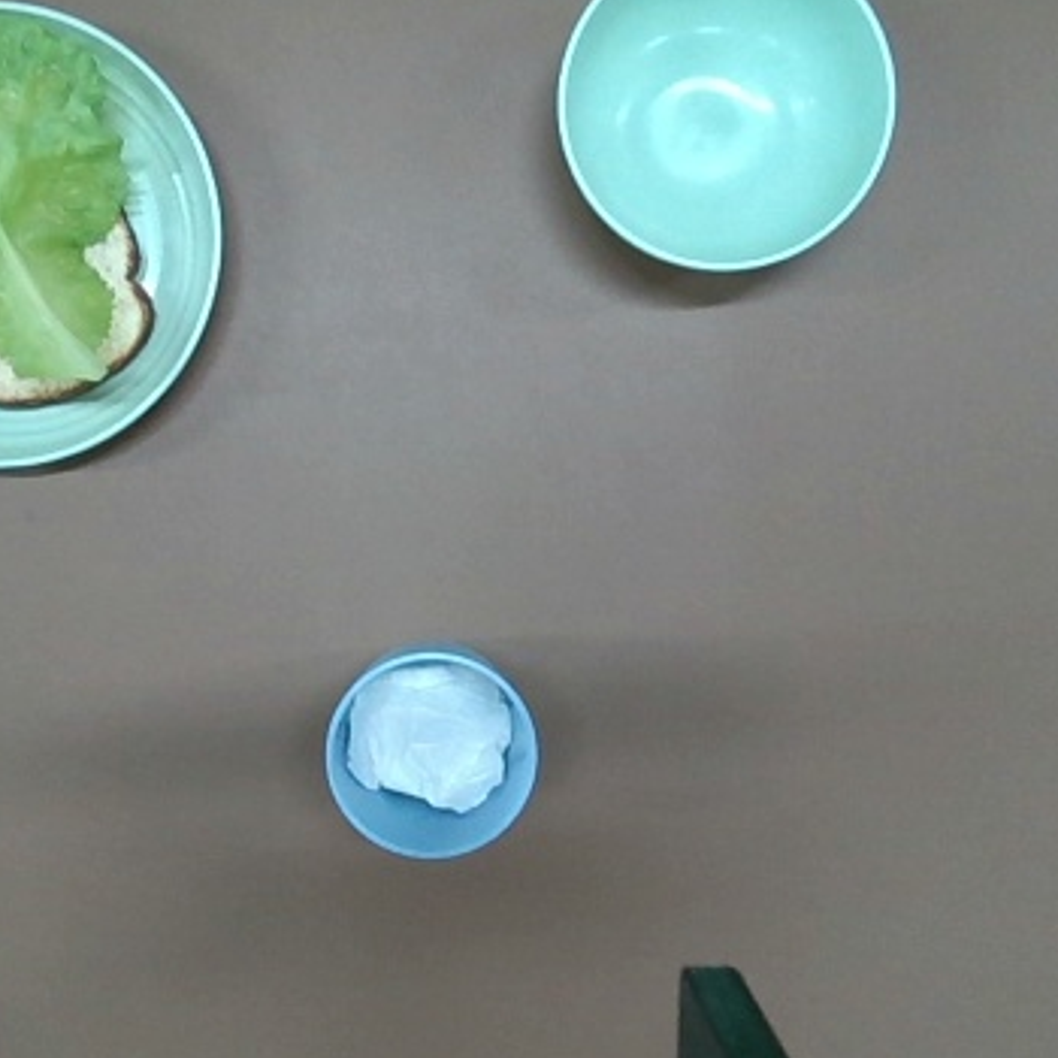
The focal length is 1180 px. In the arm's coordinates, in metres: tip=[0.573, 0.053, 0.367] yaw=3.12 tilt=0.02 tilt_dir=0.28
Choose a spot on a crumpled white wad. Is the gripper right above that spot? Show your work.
Crumpled white wad: pixel (430, 736)
Spot straight below the gripper: (407, 610)
Offset right in the picture ~ 0.010 m
Offset up in the picture ~ -0.046 m
Picture right, in the arm's axes = (cos(yaw), sin(yaw)) = (cos(3.12), sin(3.12)) = (-1.000, 0.022)
Picture up, in the arm's axes = (-sin(yaw), cos(yaw)) = (-0.022, -1.000)
Move = offset right * picture right + offset up * picture up = 0.010 * (-1.000, 0.022) + (-0.046) * (-0.022, -1.000) = (-0.009, 0.046) m
Goal = tip + move = (0.573, 0.053) + (-0.009, 0.046) = (0.564, 0.099) m
Distance to move = sqrt((-0.009)**2 + 0.046**2) = 0.047 m
Lined up (within 0.02 m)? 0.047 >= 0.02, so no
